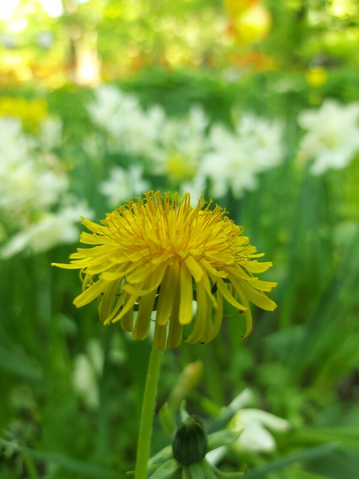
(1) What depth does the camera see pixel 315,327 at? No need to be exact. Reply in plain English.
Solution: Roughly 377mm from the viewpoint.
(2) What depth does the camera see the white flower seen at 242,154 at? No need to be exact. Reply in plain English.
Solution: Roughly 439mm from the viewpoint.
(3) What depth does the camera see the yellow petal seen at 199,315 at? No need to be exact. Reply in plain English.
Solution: Roughly 146mm from the viewpoint.
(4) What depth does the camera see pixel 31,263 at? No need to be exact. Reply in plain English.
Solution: Roughly 387mm from the viewpoint.
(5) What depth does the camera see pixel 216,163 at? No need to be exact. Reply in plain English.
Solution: Roughly 429mm from the viewpoint.
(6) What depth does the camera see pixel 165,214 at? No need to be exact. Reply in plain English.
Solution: Roughly 165mm from the viewpoint.
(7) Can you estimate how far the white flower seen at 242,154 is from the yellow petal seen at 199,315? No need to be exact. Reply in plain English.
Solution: The distance is about 302mm.
